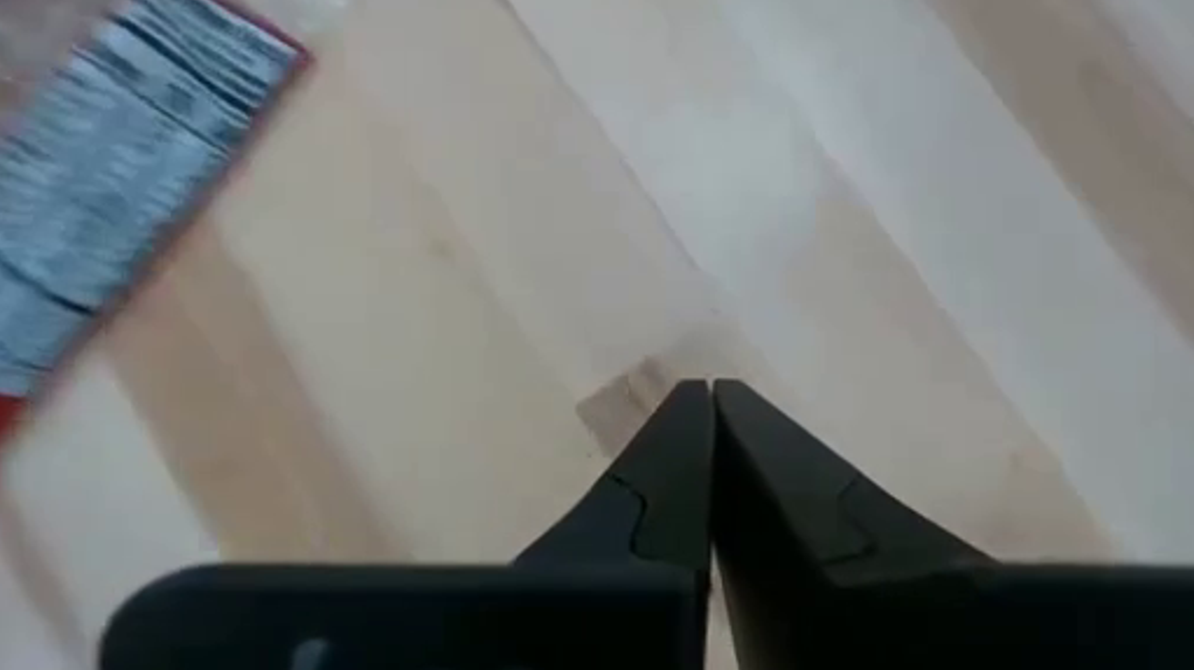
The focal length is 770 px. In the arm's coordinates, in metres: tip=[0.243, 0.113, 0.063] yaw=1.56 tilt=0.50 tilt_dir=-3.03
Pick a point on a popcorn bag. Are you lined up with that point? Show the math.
Popcorn bag: at (101, 24)
Where the gripper would land: (708, 406)
Offset right in the image ≈ -0.147 m
Offset up in the image ≈ 0.091 m
Image right, in the arm's axes = (cos(yaw), sin(yaw)) = (cos(1.56), sin(1.56)) = (0.011, 1.000)
Image up, in the arm's axes = (-sin(yaw), cos(yaw)) = (-1.000, 0.011)
Move = offset right · image right + offset up · image up = -0.147 · (0.011, 1.000) + 0.091 · (-1.000, 0.011) = (-0.093, -0.146) m
New position = tip + move = (0.243, 0.113) + (-0.093, -0.146) = (0.150, -0.033) m
Length of the move = √((-0.093)² + (-0.146)²) = 0.173 m
Lined up (within 0.02 m)? 0.173 ≥ 0.02, so no
